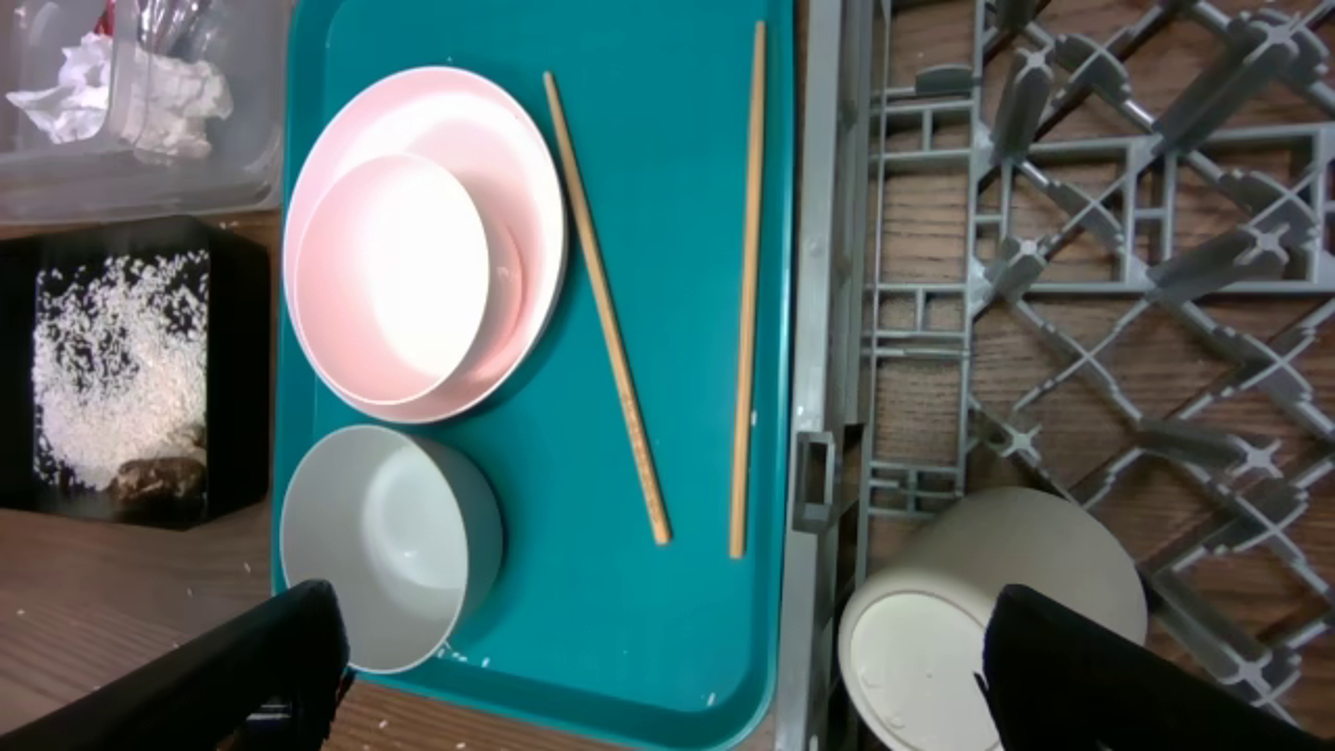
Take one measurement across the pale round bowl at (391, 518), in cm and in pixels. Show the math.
Actual size ≈ 11.5 cm
Edges: (317, 443), (457, 620)
Size in the image = √((457 − 317)² + (620 − 443)²) = 226 px
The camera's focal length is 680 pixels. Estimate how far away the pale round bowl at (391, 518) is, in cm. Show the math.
Distance from the camera = focal length × actual size ÷ size in the image = 680 × 11.5 ÷ 226 = 34.6 cm
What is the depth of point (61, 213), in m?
0.482
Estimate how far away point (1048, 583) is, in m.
0.185
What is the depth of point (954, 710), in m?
0.176
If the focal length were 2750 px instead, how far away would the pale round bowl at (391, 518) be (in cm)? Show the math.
Distance from the camera = focal length × actual size ÷ size in the image = 2750 × 11.5 ÷ 226 = 139.9 cm
